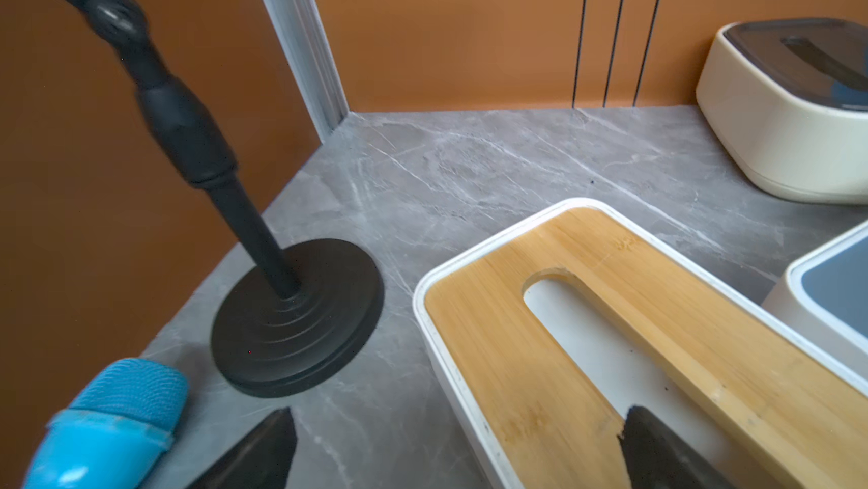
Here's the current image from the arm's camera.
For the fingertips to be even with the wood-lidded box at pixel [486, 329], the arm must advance 58 mm.
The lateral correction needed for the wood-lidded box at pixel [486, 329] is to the right.
